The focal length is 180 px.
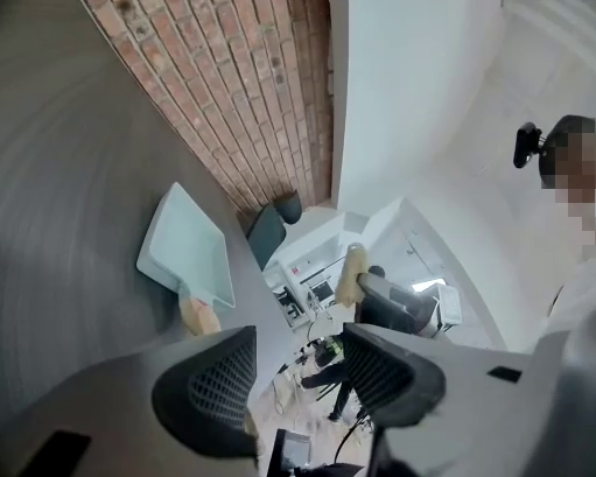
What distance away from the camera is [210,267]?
0.318 meters

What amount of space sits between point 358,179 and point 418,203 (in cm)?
82.8

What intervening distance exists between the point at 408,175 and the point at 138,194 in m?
2.077

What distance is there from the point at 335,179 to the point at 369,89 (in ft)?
2.019

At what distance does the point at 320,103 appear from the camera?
28.07 inches

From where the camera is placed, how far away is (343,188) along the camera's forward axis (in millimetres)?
1218

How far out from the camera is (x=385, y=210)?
153.3 centimetres

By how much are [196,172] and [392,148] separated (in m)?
1.213

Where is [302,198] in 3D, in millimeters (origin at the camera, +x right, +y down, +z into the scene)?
(35, -304, 1327)

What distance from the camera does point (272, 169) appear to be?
0.932 metres

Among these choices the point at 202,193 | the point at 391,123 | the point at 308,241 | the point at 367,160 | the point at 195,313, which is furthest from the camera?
the point at 308,241

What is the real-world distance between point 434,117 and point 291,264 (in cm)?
178.8

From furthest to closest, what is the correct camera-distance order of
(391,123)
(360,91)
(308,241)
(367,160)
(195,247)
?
(308,241) > (367,160) > (391,123) > (360,91) > (195,247)

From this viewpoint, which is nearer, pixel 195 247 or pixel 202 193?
pixel 195 247

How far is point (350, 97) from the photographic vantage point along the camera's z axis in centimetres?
60.5

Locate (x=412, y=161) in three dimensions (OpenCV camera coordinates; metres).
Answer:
(1.058, -0.720, 1.398)

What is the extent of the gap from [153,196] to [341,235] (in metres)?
1.848

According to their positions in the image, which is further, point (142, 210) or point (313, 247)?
point (313, 247)

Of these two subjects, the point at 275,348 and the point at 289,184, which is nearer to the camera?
the point at 275,348

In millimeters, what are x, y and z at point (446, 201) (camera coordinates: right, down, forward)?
(1528, -392, 1490)

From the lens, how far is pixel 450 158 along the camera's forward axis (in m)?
1.589

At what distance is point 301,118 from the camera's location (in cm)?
74.3

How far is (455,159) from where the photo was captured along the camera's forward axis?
157.0cm
